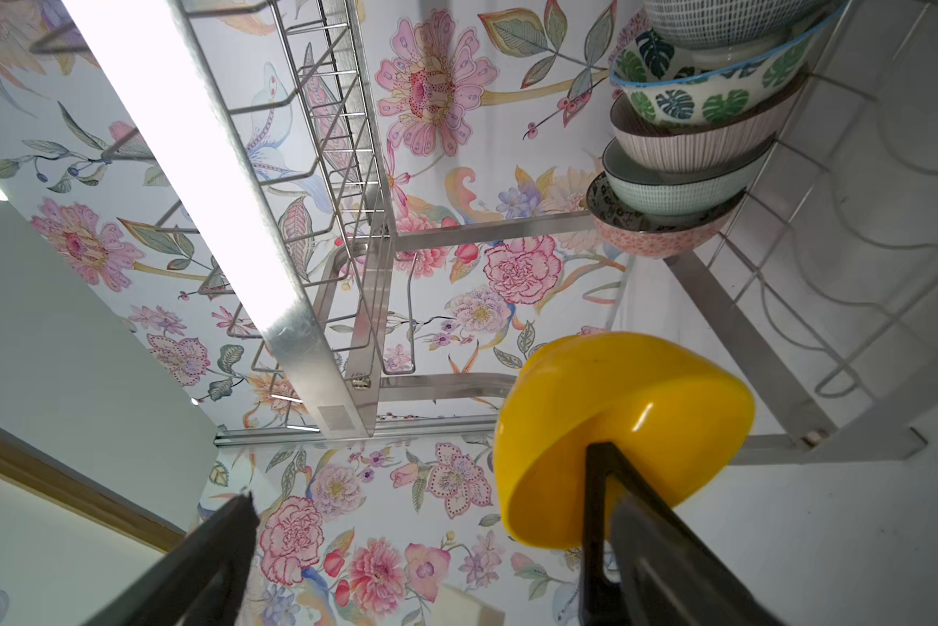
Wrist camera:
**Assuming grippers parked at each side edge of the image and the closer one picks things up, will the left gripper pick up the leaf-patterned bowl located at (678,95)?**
No

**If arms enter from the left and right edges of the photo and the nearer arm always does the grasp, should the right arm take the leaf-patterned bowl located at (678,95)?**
Yes

